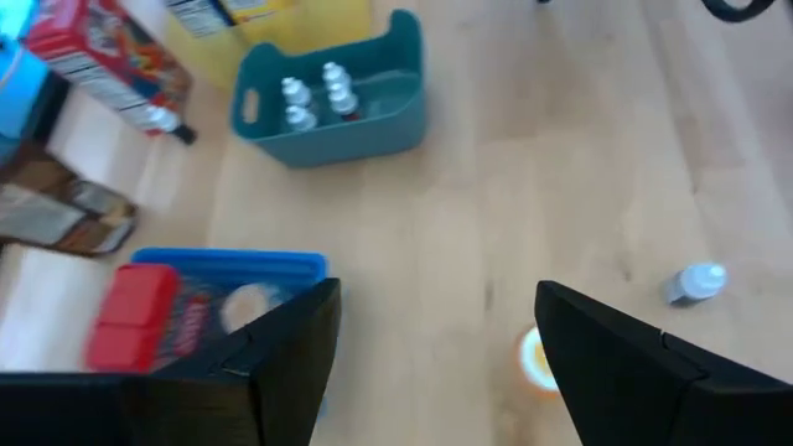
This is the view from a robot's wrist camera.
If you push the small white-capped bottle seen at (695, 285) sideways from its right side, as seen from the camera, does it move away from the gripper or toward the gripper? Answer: toward the gripper
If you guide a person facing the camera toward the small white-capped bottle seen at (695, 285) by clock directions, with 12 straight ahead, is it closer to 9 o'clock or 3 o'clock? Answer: 9 o'clock
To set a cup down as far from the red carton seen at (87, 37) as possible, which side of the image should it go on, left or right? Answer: right
